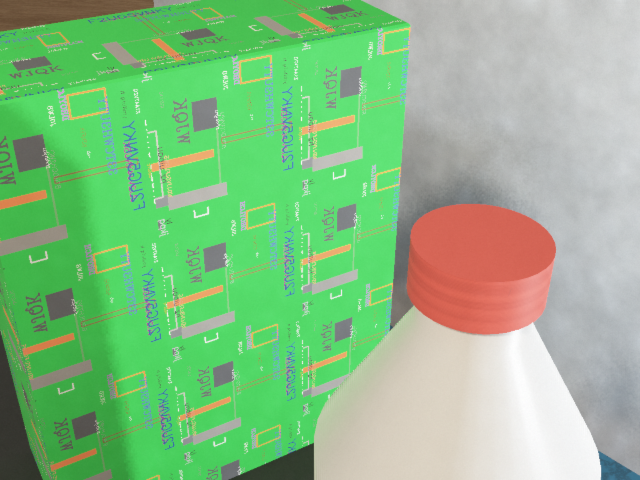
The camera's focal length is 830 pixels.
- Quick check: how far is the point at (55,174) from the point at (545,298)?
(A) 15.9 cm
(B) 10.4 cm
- A
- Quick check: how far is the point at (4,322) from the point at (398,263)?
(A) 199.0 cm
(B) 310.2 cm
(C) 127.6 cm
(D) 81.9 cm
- D
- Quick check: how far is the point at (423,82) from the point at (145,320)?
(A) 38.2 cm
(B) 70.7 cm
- B
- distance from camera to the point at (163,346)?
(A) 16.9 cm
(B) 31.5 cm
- B
